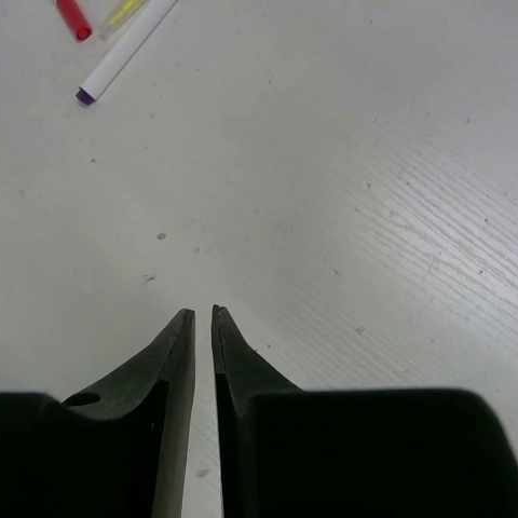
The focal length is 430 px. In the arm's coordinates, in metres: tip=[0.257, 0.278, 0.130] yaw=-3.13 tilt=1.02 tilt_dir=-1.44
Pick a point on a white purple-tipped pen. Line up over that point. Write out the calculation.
White purple-tipped pen: pixel (125, 54)
Where the gripper would land: (247, 318)
Offset right in the picture ≈ -0.076 m
Offset up in the picture ≈ 0.173 m
Picture right, in the arm's axes = (cos(yaw), sin(yaw)) = (cos(-3.13), sin(-3.13)) = (-1.000, -0.012)
Picture up, in the arm's axes = (-sin(yaw), cos(yaw)) = (0.012, -1.000)
Move = offset right × picture right + offset up × picture up = -0.076 × (-1.000, -0.012) + 0.173 × (0.012, -1.000) = (0.078, -0.172) m
Target = tip + move = (0.257, 0.278) + (0.078, -0.172) = (0.335, 0.106) m
Distance to move = √(0.078² + (-0.172)²) = 0.189 m
Lined up to begin with (within 0.02 m)? 0.189 ≥ 0.02, so no
